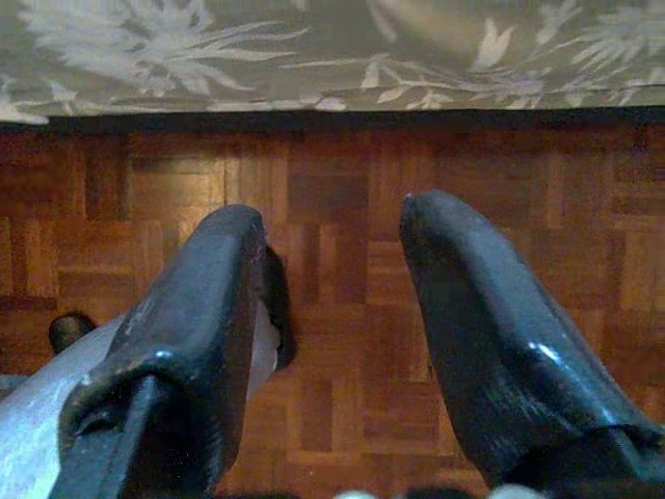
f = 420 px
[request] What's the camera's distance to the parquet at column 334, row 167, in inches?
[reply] 26.4 inches
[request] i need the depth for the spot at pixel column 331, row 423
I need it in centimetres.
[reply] 72.4 centimetres
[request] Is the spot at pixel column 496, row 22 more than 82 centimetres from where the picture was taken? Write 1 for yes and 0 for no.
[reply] 0
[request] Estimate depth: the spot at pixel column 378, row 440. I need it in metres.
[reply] 0.727 metres
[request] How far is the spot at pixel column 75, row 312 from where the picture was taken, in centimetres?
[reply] 70.8 centimetres
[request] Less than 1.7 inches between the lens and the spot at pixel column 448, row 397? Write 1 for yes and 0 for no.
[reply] 0
